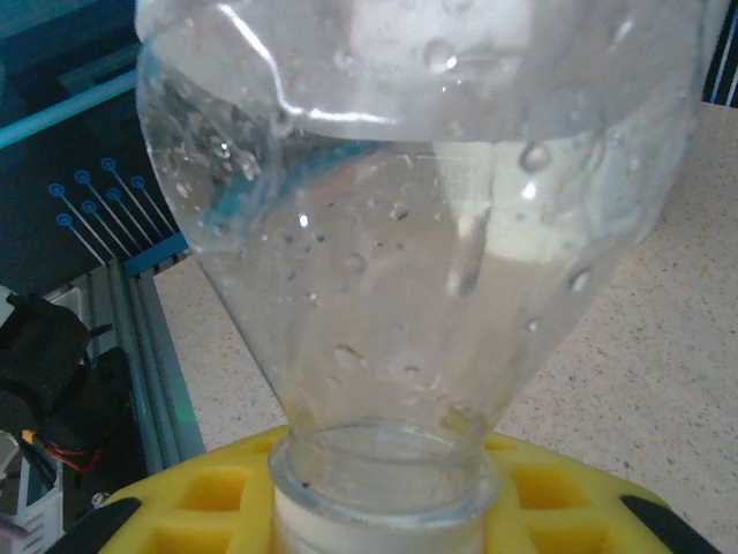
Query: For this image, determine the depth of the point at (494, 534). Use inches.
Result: Around 2.2 inches.
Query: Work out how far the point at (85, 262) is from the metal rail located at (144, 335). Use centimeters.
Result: I get 21.1 centimeters.
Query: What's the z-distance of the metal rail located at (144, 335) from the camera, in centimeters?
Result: I'd say 54.6 centimeters.
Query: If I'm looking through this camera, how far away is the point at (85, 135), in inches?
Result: Estimated at 23.0 inches.
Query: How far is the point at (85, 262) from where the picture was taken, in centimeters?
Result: Estimated at 66.4 centimeters.
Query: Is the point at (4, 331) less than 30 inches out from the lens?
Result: yes
